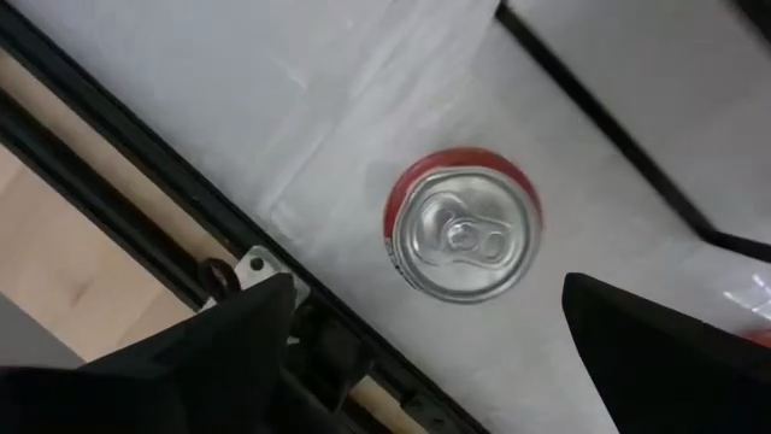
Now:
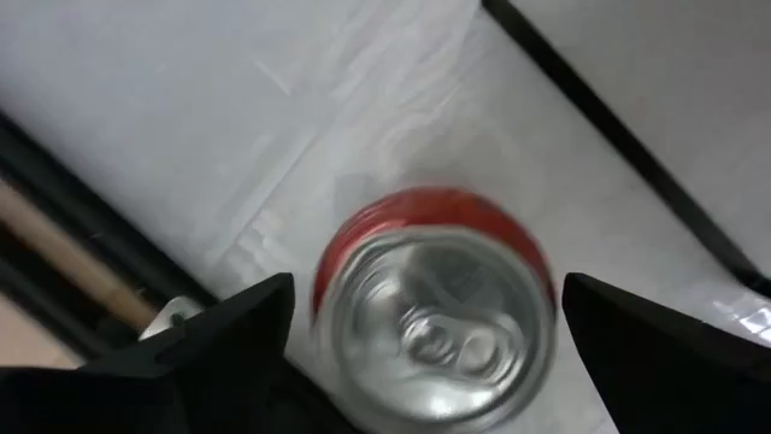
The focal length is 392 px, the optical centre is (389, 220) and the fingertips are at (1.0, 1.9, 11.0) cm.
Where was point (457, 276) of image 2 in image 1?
[480, 196]
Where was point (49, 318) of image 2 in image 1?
[157, 262]
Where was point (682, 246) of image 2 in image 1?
[651, 207]
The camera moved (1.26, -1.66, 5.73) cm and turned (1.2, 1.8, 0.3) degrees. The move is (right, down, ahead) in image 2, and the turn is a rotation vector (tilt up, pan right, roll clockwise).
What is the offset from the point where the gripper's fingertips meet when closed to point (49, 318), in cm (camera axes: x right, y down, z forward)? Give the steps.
In image 1: (157, 262)
Lens distortion: small
With the camera's turn undone = (157, 262) rotated by (-1.2, -1.8, -0.3) degrees = (140, 273)
Disparity in x = 140 − 49 = 91 px
Pixels from centre = 140 − 389 = -249 px
Depth = (focal length × move right − pixels from centre × move ahead) ÷ disparity = (392 × 1.26 − (-249) × 5.73) ÷ 91 = (493.92 − (-1426.77)) ÷ 91 = 1920.69 ÷ 91 = 21.1 cm
Right of the camera ≈ -18.5 cm
Down from the camera ≈ 5.4 cm
From the fingertips = (right, down, depth) − fingertips = (-18.5, 5.4, 21.1) − (1.0, 1.9, 11.0) = (-19.5, 3.5, 10.1) cm
Would closing now pinch that exact spot? no
